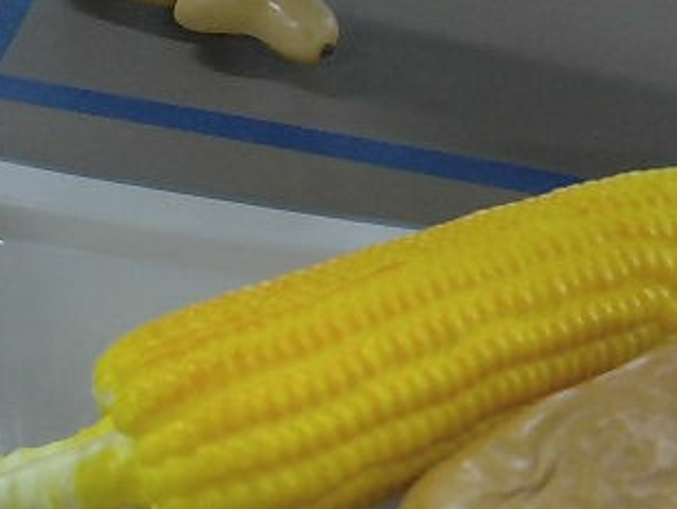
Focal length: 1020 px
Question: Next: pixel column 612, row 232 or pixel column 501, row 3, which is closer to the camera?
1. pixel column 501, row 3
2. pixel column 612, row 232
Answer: 2

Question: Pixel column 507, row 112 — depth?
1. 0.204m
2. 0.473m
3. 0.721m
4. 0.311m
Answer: 4

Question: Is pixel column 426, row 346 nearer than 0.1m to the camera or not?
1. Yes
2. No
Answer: 2

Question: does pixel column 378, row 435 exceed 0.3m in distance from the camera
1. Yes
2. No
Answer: 2

